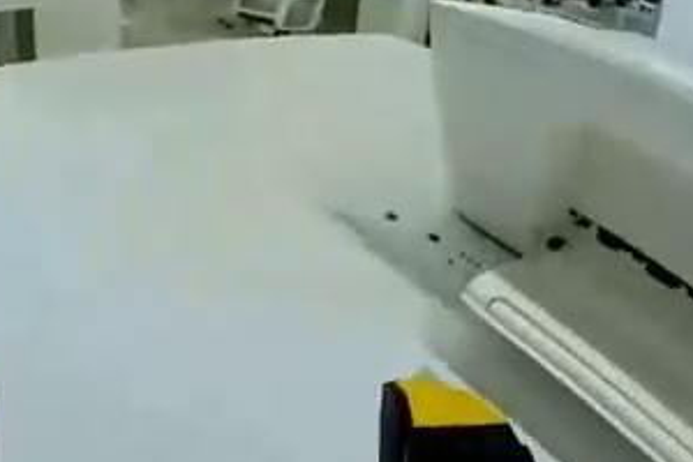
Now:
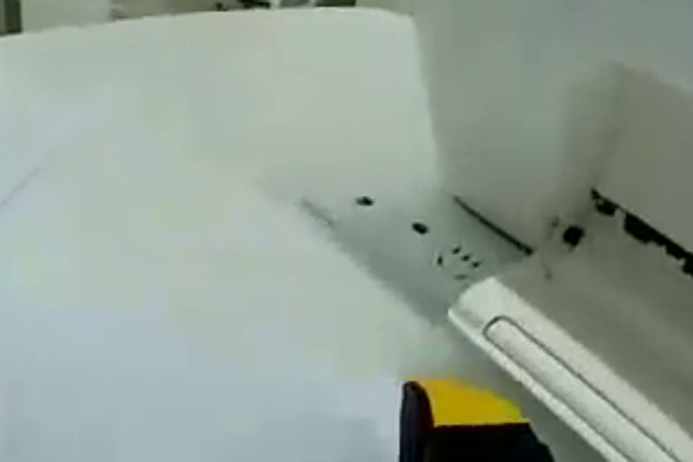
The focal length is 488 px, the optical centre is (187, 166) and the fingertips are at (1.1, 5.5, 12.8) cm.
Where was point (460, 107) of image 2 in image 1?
[462, 139]
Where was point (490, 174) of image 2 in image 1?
[490, 195]
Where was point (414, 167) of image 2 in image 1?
[423, 182]
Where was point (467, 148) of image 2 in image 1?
[471, 173]
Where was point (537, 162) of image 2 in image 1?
[528, 189]
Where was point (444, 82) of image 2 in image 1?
[454, 122]
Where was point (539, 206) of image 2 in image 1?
[528, 222]
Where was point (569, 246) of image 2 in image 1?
[552, 251]
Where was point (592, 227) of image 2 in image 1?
[571, 237]
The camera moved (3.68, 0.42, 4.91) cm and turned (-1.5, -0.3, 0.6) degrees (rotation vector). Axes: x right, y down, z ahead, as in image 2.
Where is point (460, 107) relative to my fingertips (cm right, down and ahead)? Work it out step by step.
Same point in image 1: (462, 139)
Lens distortion: too large to triangulate
Depth ≈ 20.3 cm
Right of the camera ≈ 12.9 cm
Down from the camera ≈ -2.8 cm
From the fingertips = (right, down, depth) − fingertips = (12.9, -2.8, 20.3) − (1.1, 5.5, 12.8) = (11.8, -8.3, 7.5) cm
If I closed now, would that point be between the fingertips? no
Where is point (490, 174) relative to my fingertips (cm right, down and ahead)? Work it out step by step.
Same point in image 1: (490, 195)
Lens distortion: too large to triangulate
Depth ≈ 20.8 cm
Right of the camera ≈ 15.1 cm
Down from the camera ≈ 0.4 cm
From the fingertips = (right, down, depth) − fingertips = (15.1, 0.4, 20.8) − (1.1, 5.5, 12.8) = (14.0, -5.1, 8.0) cm
If I closed now, would that point be between the fingertips? no
